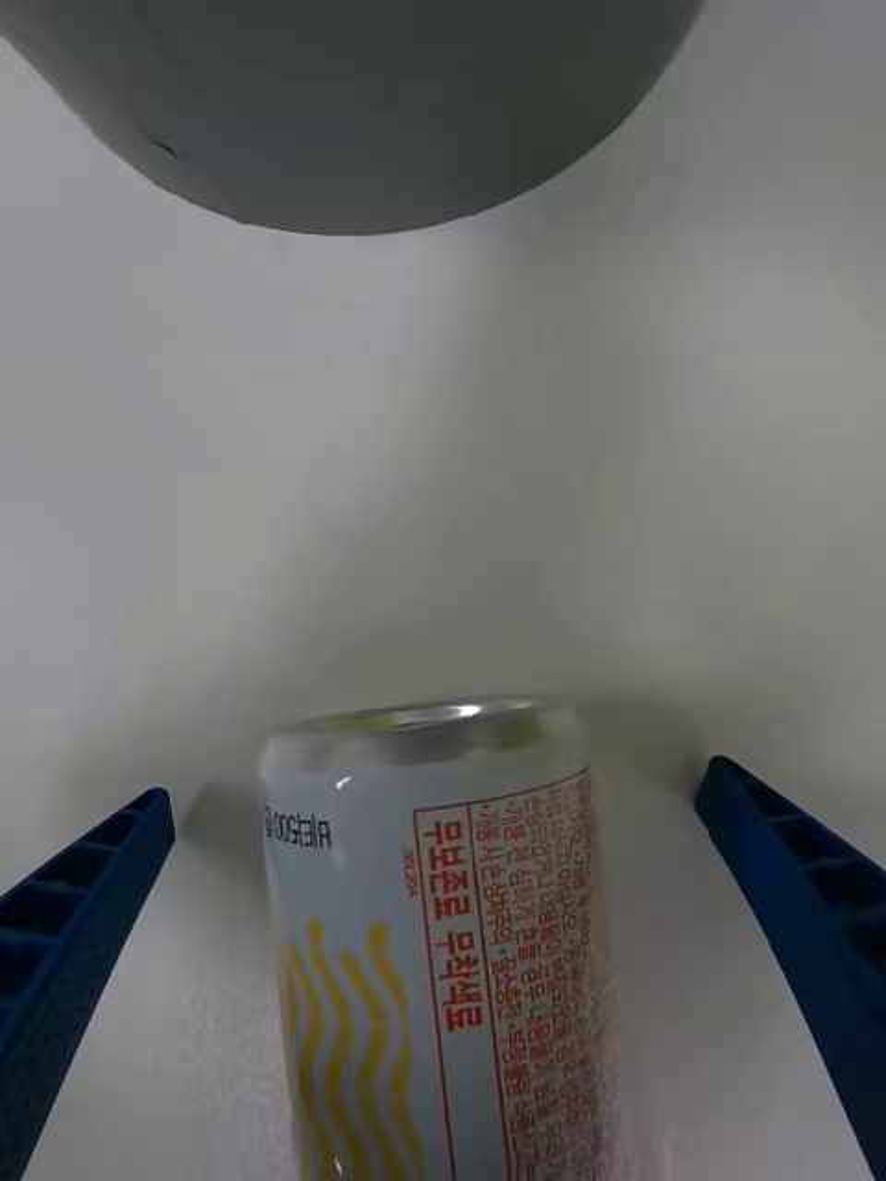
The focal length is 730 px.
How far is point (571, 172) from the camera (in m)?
0.152
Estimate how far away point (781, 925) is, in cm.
11.1
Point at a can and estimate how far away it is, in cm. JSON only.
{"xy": [434, 942], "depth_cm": 9.0}
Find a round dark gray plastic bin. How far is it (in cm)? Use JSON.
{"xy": [353, 102], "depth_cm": 11.6}
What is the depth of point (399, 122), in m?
0.121
